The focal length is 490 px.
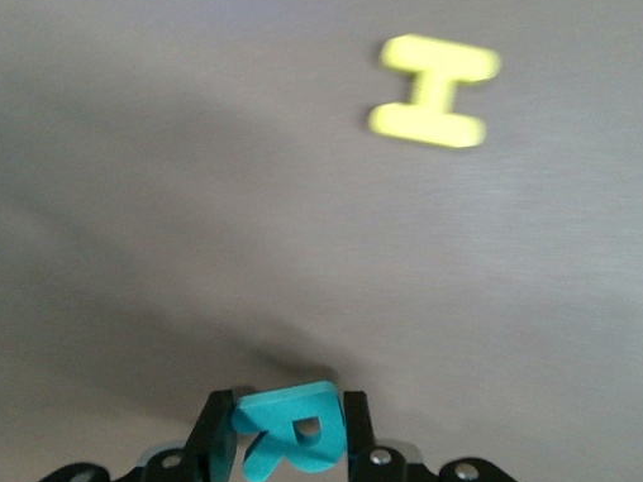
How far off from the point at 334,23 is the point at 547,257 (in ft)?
0.341

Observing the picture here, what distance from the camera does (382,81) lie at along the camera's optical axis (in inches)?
6.14

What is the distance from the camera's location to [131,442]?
0.171 metres

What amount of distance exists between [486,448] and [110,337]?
13.6 cm

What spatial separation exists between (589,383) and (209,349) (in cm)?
13.2

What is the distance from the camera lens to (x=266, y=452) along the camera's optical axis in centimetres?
15.1

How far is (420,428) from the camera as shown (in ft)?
0.563

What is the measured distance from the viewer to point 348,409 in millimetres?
143

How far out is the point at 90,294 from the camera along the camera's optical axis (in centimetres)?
16.4

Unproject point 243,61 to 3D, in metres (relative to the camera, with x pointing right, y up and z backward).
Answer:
(-0.025, 0.057, -0.155)

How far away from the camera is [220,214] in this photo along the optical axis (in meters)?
0.161

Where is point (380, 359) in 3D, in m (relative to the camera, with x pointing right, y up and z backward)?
(0.020, -0.041, -0.168)

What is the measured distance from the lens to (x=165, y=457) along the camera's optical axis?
0.384ft

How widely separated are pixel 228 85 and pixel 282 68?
0.018m

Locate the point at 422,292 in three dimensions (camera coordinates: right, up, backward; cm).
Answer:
(3.4, -1.7, -16.5)

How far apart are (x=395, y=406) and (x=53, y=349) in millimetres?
119

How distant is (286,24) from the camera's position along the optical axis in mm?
154

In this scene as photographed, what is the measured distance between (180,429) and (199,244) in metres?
0.066
